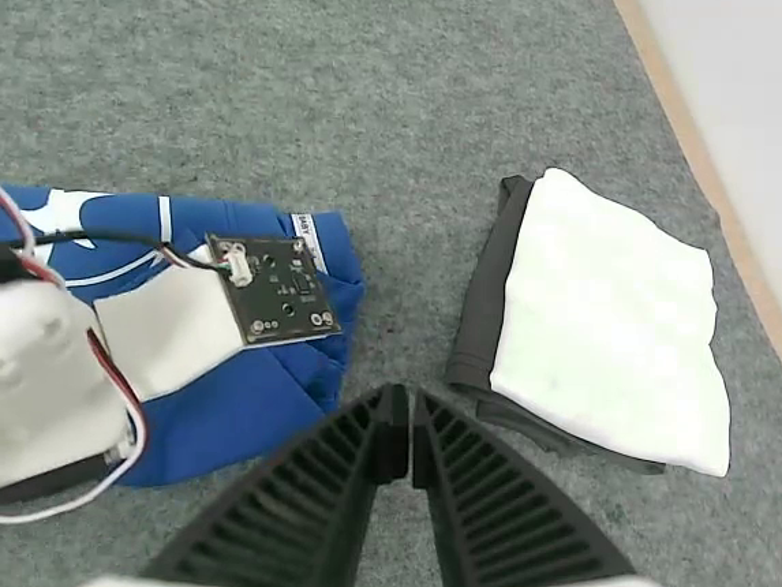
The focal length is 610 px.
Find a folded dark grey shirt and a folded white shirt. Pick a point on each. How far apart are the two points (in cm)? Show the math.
Folded dark grey shirt: at (478, 317), depth: about 36.7 cm
Folded white shirt: at (601, 317), depth: about 37.7 cm
Difference across the image: about 7.6 cm
Depth difference = 37.7 - 36.7 = 1.0 cm
Straight-line distance = sqrt(difference across the image^2 + depth difference^2) = sqrt(7.6^2 + 1.0^2) = 7.7 cm
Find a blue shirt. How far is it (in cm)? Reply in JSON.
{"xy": [261, 399], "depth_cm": 28.7}
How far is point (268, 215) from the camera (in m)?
0.324
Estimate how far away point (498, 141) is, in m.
0.459
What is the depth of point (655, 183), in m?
0.507
